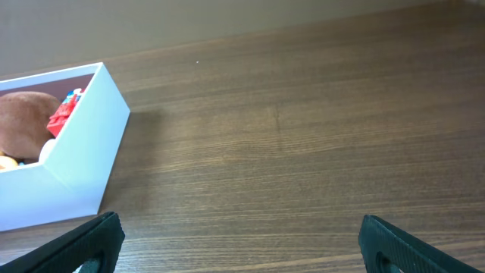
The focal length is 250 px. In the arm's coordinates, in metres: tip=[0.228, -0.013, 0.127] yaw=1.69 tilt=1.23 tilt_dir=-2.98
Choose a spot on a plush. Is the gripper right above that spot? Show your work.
Plush: at (27, 106)
Where the gripper would land: below the image
Gap right in the image ≈ -0.281 m
Gap up in the image ≈ 0.200 m
Image right, in the arm's axes = (cos(yaw), sin(yaw)) = (cos(1.69), sin(1.69)) = (-0.119, 0.993)
Image up, in the arm's axes = (-sin(yaw), cos(yaw)) = (-0.993, -0.119)
Move = gap right * image right + gap up * image up = -0.281 * (-0.119, 0.993) + 0.200 * (-0.993, -0.119) = (-0.165, -0.303) m
Goal = tip + move = (0.228, -0.013) + (-0.165, -0.303) = (0.063, -0.316) m
Length of the move = sqrt((-0.165)^2 + (-0.303)^2) = 0.345 m
Lined up (within 0.02 m)? 0.345 >= 0.02, so no
